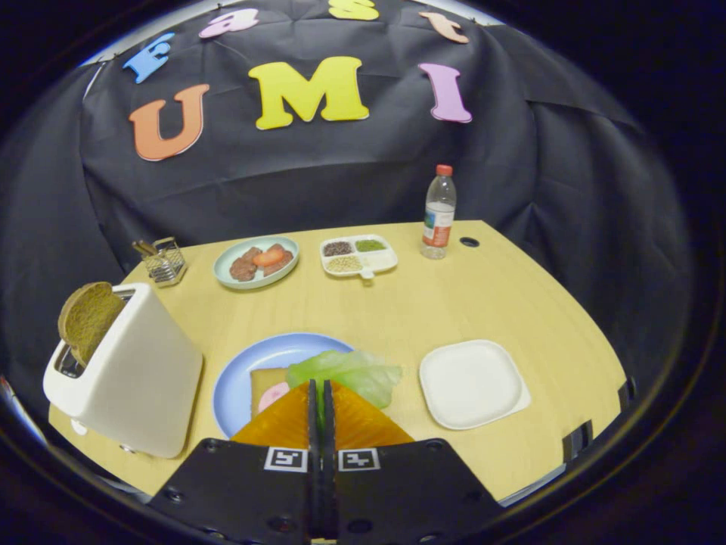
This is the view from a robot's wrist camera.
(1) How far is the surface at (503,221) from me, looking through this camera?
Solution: 0.902 m
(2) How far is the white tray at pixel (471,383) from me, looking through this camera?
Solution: 0.268 m
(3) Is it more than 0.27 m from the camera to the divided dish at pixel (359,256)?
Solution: yes
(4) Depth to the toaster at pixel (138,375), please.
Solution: 0.136 m
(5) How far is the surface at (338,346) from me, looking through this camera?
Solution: 0.306 m
